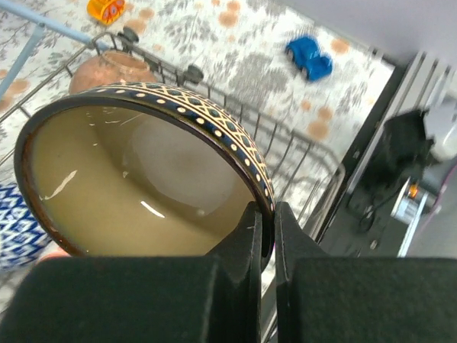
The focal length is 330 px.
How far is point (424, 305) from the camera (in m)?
0.031
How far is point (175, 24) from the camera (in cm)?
64.7
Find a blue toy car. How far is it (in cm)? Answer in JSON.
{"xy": [312, 63], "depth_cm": 62.4}
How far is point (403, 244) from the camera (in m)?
0.531
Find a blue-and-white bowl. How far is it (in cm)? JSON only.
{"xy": [0, 239], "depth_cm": 36.8}
